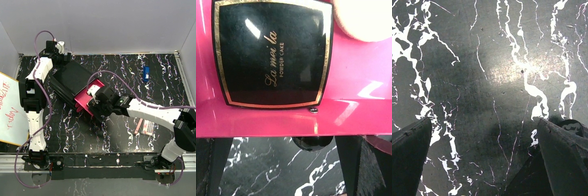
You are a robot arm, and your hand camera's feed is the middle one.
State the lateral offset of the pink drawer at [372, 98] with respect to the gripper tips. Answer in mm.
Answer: 70 millimeters to the right to line up with the pink drawer at [372, 98].
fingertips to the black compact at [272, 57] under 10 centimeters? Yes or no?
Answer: yes
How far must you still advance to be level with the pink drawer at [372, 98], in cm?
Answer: The pink drawer at [372, 98]: 0.6 centimeters.
